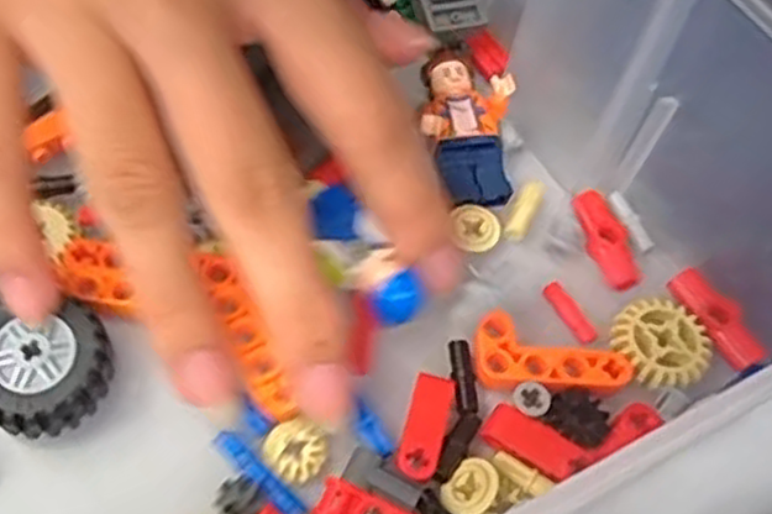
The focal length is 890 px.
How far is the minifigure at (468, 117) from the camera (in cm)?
21.8
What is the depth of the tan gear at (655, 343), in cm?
19.1
